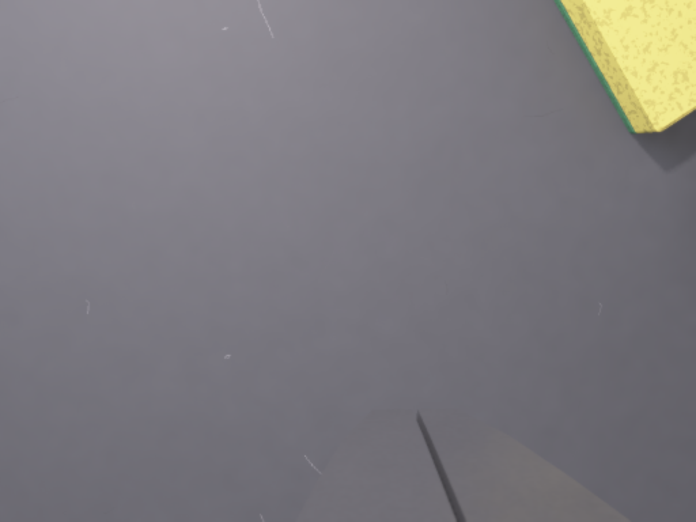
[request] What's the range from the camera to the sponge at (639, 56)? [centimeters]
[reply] 30.3
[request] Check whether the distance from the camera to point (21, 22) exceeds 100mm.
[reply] yes
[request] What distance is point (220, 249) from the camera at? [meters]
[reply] 0.337
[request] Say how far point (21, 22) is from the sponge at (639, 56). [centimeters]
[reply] 31.4
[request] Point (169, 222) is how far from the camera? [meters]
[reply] 0.334
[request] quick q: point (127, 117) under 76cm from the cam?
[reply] yes
